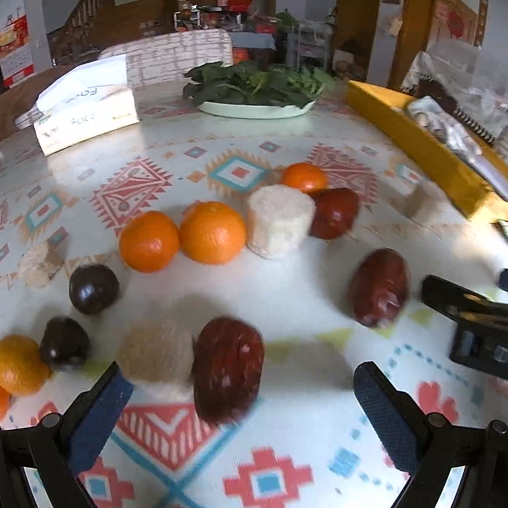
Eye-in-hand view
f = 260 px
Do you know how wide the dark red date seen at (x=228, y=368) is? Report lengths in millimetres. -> Roughly 26 millimetres
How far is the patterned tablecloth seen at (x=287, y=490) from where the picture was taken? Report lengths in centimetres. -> Roughly 8.7 centimetres
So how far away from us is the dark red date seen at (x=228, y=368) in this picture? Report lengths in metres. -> Roughly 0.091 metres
